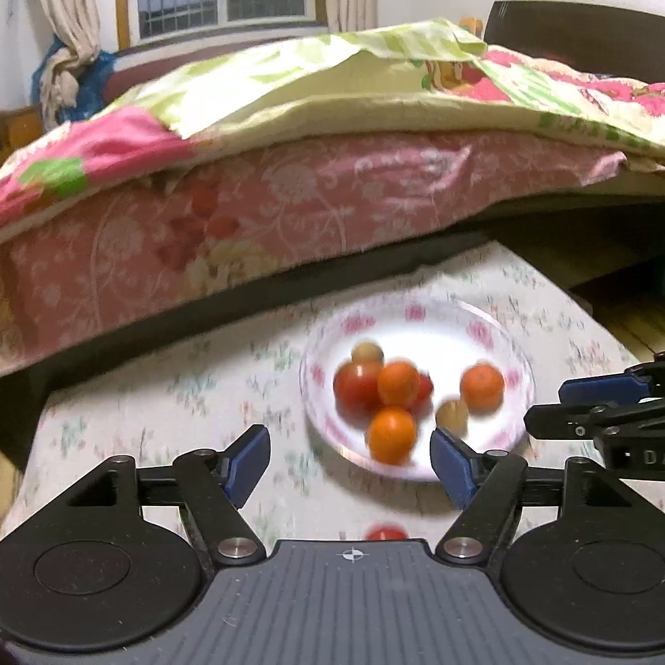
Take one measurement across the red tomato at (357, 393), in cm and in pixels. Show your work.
Actual span ≈ 3.6 cm
Edges: (357, 362), (357, 413)
Span in pixels = 413 − 362 = 51 px
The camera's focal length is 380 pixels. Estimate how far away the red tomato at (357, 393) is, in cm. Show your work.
Depth = focal length × actual span ÷ span in pixels = 380 × 3.6 ÷ 51 = 26.8 cm
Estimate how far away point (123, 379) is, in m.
0.315
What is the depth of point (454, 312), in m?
0.335
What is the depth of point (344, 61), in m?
0.328
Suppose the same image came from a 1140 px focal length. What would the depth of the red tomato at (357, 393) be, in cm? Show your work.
Depth = focal length × actual span ÷ span in pixels = 1140 × 3.6 ÷ 51 = 80.5 cm
